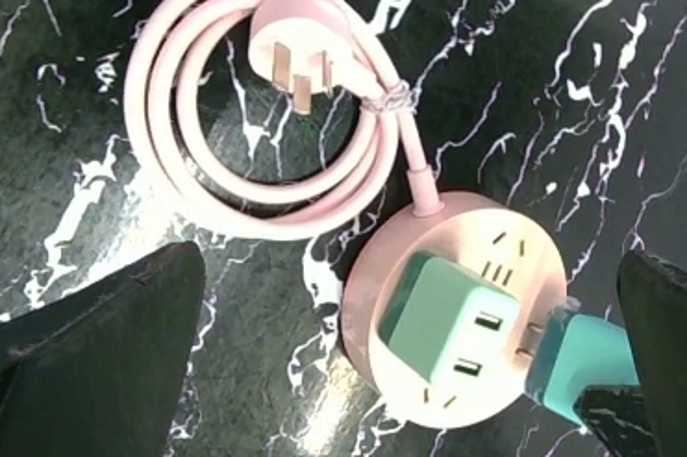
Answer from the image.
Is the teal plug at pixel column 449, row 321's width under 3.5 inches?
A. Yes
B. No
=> A
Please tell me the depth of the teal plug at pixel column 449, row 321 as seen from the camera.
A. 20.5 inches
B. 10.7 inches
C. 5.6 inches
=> B
